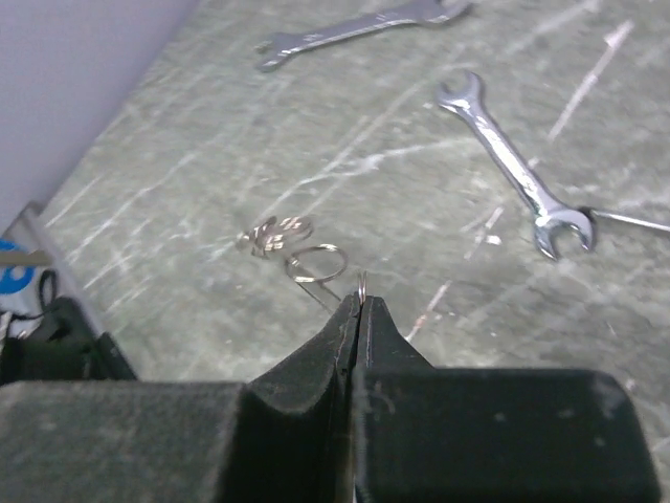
point (x=196, y=37) farther than point (x=479, y=122) by:
25.5 cm.
lens-to-point (x=245, y=194) distance:
42.0 cm.
further back: point (x=529, y=347) or point (x=405, y=211):
Point (x=405, y=211).
